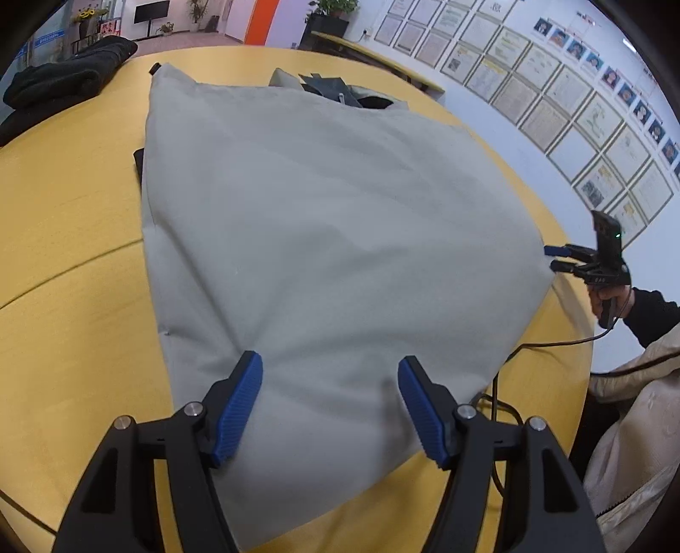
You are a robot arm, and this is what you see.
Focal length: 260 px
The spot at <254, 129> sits eight inches from the camera.
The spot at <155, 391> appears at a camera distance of four inches.
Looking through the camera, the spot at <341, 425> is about five inches away.
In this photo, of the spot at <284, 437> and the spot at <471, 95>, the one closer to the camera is the spot at <284, 437>.
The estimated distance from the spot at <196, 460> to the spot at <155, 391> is three inches.
